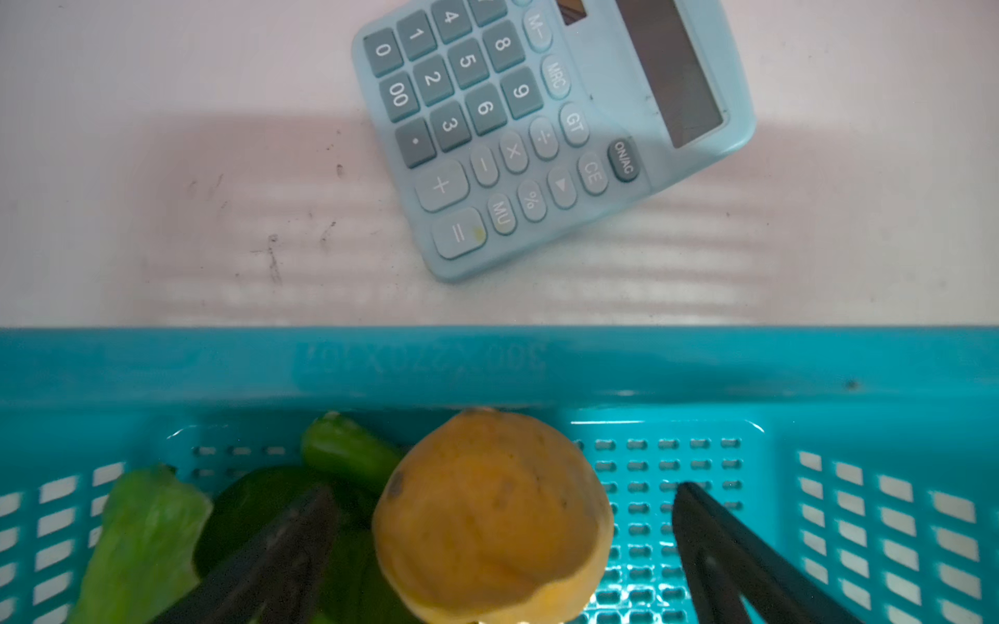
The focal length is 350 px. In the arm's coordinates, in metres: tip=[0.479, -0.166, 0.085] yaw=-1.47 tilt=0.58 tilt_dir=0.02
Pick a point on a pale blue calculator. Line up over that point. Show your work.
Pale blue calculator: at (546, 109)
Going straight down, the gripper lands at: (499, 508)
Offset right in the image ≈ 0.023 m
Offset up in the image ≈ 0.137 m
Image right, in the arm's axes = (cos(yaw), sin(yaw)) = (cos(-1.47), sin(-1.47)) = (0.101, -0.995)
Image up, in the arm's axes = (-sin(yaw), cos(yaw)) = (0.995, 0.101)
Move = offset right × image right + offset up × image up = 0.023 × (0.101, -0.995) + 0.137 × (0.995, 0.101) = (0.139, -0.009) m
New position = tip + move = (0.479, -0.166) + (0.139, -0.009) = (0.618, -0.175) m
Length of the move = √(0.139² + (-0.009)²) = 0.139 m
Lined up before moving (within 0.02 m)? 0.139 ≥ 0.02, so no
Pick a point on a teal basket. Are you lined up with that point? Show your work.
Teal basket: at (837, 432)
Going straight down, the gripper lands at: (499, 508)
Offset right in the image ≈ 0.140 m
Offset up in the image ≈ 0.008 m
Image right, in the arm's axes = (cos(yaw), sin(yaw)) = (cos(-1.47), sin(-1.47)) = (0.101, -0.995)
Image up, in the arm's axes = (-sin(yaw), cos(yaw)) = (0.995, 0.101)
Move = offset right × image right + offset up × image up = 0.140 × (0.101, -0.995) + 0.008 × (0.995, 0.101) = (0.022, -0.138) m
New position = tip + move = (0.479, -0.166) + (0.022, -0.138) = (0.501, -0.304) m
Length of the move = √(0.022² + (-0.138)²) = 0.140 m
Lined up (within 0.02 m)? 0.140 ≥ 0.02, so no
